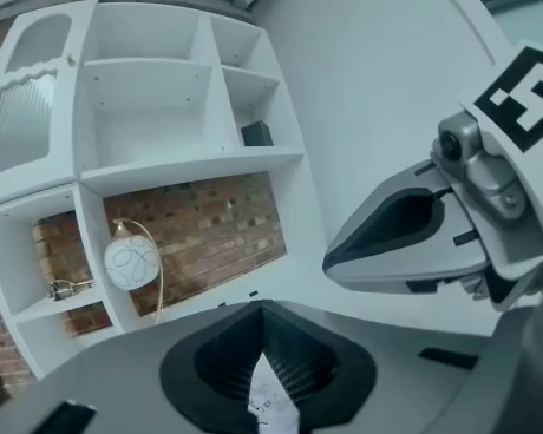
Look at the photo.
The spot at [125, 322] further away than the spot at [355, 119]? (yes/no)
no
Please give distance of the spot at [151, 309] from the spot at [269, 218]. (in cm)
approx. 66 cm
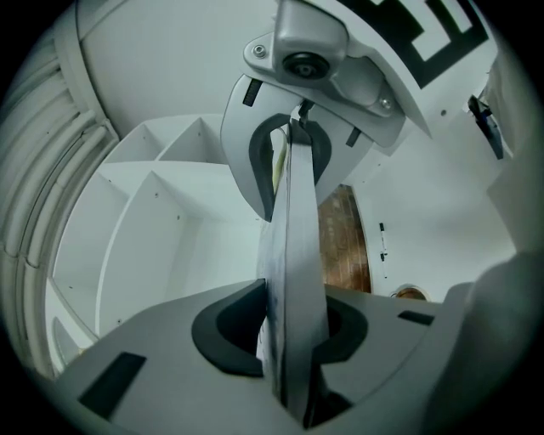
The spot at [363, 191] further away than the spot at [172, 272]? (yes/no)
yes
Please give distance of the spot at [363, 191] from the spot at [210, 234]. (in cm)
approx. 73 cm
